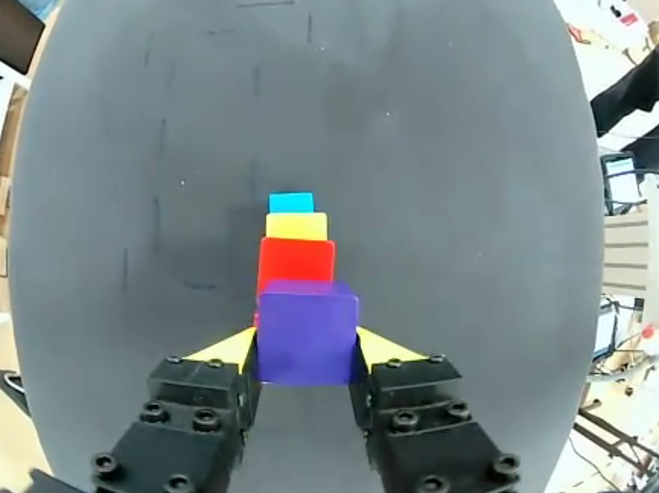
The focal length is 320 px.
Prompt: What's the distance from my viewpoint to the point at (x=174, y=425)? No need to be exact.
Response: about 6 centimetres

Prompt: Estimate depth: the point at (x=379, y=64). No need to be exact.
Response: about 25 centimetres

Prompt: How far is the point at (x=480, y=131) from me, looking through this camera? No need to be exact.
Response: about 26 centimetres

